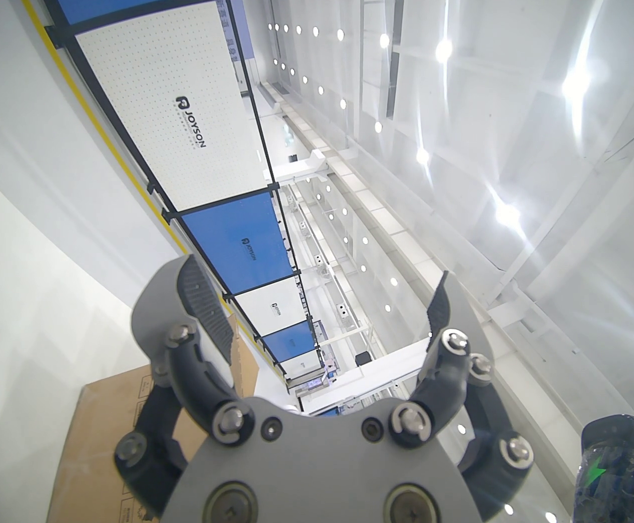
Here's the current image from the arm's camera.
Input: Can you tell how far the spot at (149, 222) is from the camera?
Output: 204.9 cm.
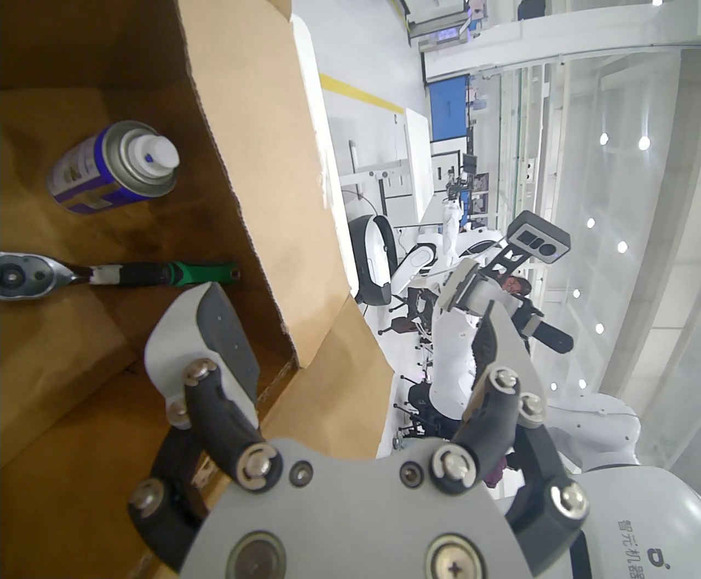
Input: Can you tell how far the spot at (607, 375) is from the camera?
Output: 558.5 cm.
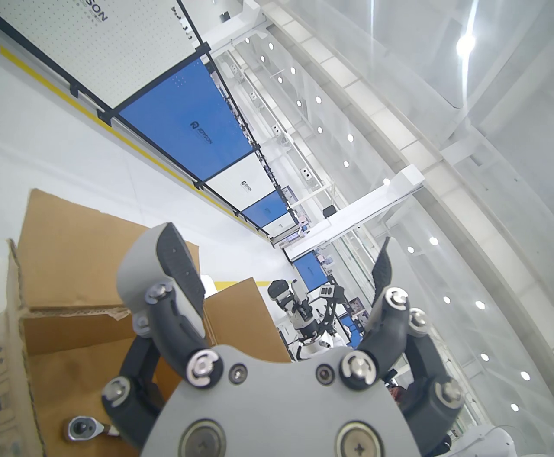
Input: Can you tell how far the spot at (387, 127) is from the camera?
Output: 616.0 cm.
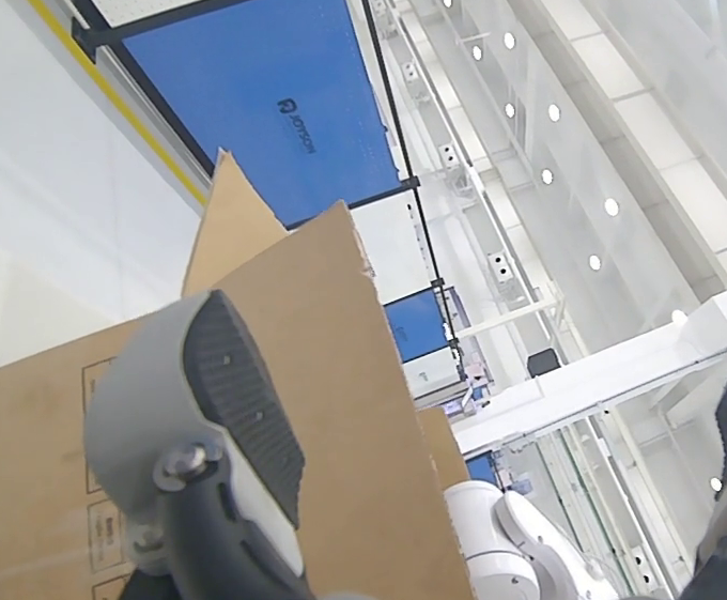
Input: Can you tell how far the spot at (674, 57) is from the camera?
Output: 647.2 cm.
